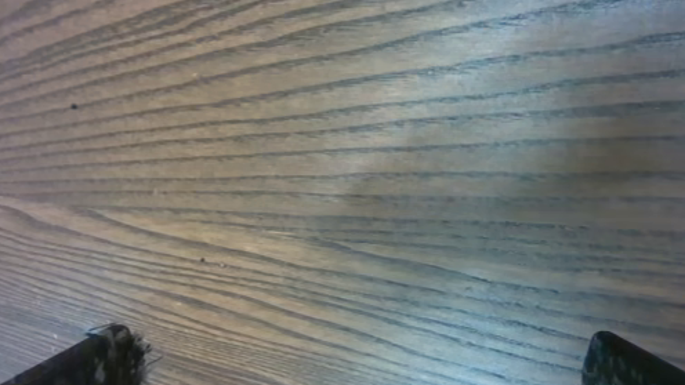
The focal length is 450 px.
Q: distance between the spot at pixel 649,137 and the spot at pixel 44,348? Use centimeters. Round it. Spell it out.
Thirty-four centimetres
Tell me how far into the scene the spot at pixel 388,294 sits, measured from the camera. Use centimeters. Round it. Spell it out.
Seventeen centimetres
which is deeper the spot at pixel 649,137 or the spot at pixel 191,243
The spot at pixel 191,243
How long would a straight line from the spot at pixel 216,112 to the spot at pixel 386,278 be? Use centimeters. Round it. Spell it out.
Ten centimetres
